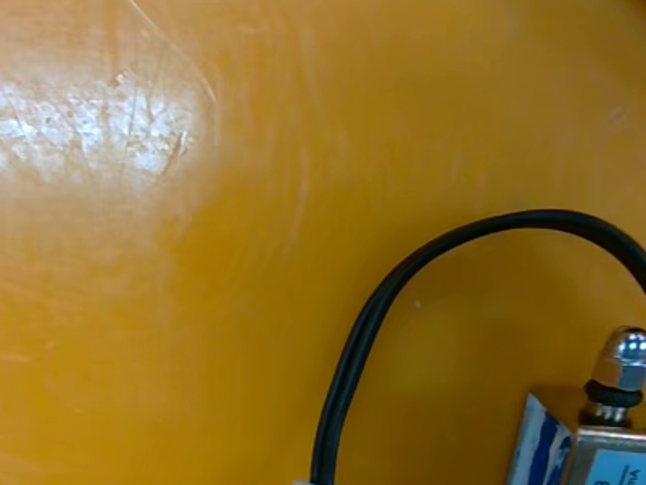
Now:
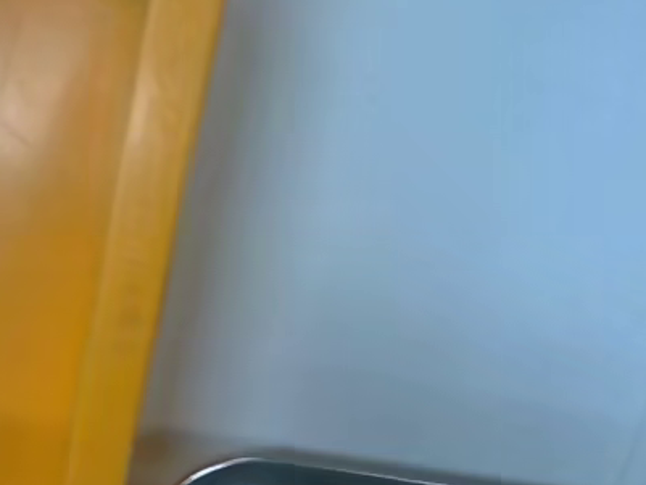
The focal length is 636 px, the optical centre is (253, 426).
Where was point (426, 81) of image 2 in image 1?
out of view
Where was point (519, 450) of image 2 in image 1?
out of view
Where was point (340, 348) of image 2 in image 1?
out of view
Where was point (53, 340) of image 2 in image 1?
out of view
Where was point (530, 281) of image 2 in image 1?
out of view
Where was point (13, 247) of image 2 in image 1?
out of view
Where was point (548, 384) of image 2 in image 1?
out of view
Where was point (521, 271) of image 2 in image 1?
out of view
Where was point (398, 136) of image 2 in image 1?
out of view
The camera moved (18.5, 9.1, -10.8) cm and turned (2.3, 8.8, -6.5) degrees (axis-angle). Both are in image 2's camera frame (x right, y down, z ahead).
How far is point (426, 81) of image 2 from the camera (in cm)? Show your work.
Same point in image 1: out of view, so can't triangulate
Estimated depth ≈ 21.5 cm
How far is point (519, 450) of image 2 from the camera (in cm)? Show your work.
Same point in image 1: out of view, so can't triangulate
Estimated depth ≈ 25.9 cm
